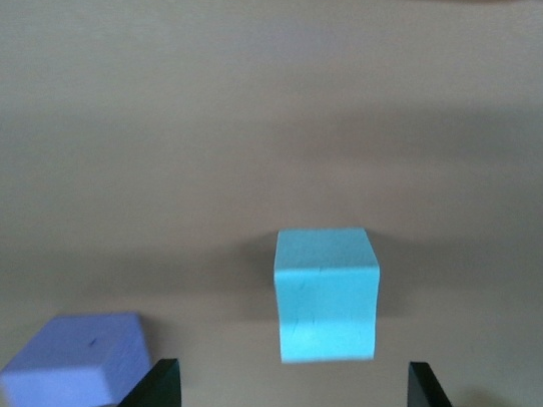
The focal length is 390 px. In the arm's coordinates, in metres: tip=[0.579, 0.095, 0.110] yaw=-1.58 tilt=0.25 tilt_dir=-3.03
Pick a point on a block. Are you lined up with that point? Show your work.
Block: at (326, 268)
Where the gripper would land: (299, 297)
Offset right in the picture ≈ 0.016 m
Offset up in the picture ≈ 0.016 m
Picture right, in the arm's axes = (cos(yaw), sin(yaw)) = (cos(-1.58), sin(-1.58)) = (-0.009, -1.000)
Picture up, in the arm's axes = (-sin(yaw), cos(yaw)) = (1.000, -0.009)
Move = offset right * picture right + offset up * picture up = 0.016 * (-0.009, -1.000) + 0.016 * (1.000, -0.009) = (0.016, -0.016) m
Goal = tip + move = (0.579, 0.095) + (0.016, -0.016) = (0.595, 0.079) m
Length of the move = sqrt(0.016^2 + (-0.016)^2) = 0.023 m
Lined up (within 0.02 m)? 0.023 >= 0.02, so no
